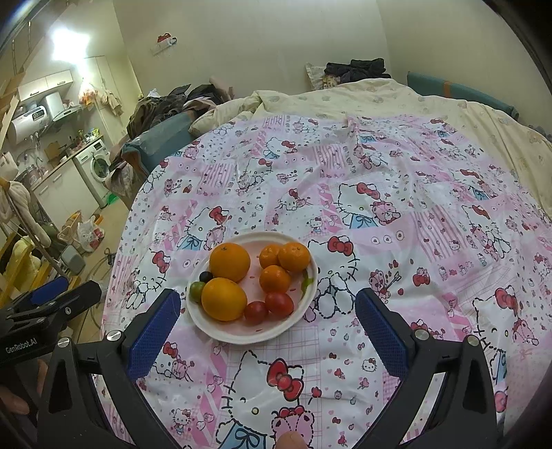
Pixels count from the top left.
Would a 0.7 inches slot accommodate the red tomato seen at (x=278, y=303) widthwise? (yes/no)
no
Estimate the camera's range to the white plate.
10 inches
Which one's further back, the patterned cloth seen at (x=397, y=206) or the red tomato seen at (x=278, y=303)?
the patterned cloth
